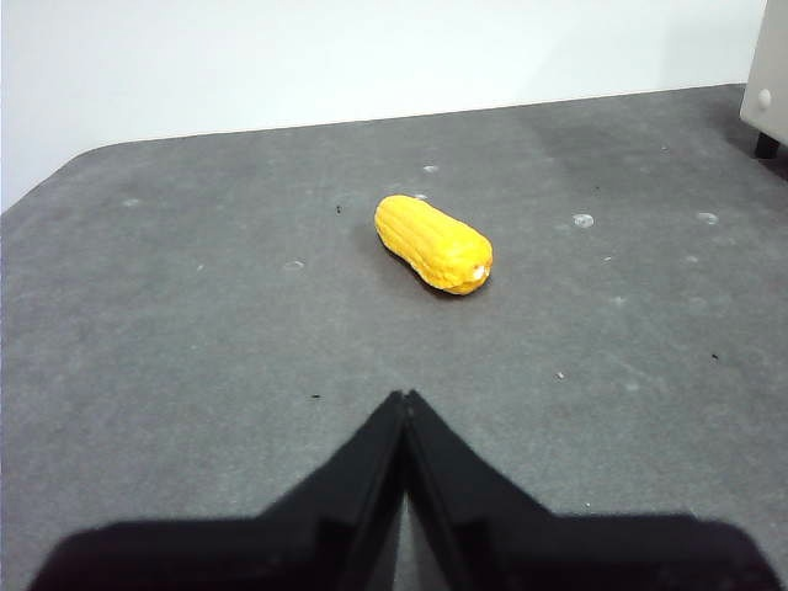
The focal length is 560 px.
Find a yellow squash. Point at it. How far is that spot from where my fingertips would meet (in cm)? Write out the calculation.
Where the fingertips would meet: pixel (407, 430), depth ≈ 12.3 cm
Yellow squash: pixel (441, 246), depth ≈ 35.7 cm
Ahead = object depth - fingertip depth = 35.7 - 12.3 = 23.4 cm
Right of the fingertips ≈ 2.3 cm
Down from the fingertips ≈ -6.1 cm
Distance = √(ahead² + right² + down²) = √(23.4² + 2.3² + (-6.1)²) = 24.3 cm
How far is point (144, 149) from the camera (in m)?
0.695
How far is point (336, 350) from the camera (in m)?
0.336
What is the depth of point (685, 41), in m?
0.712
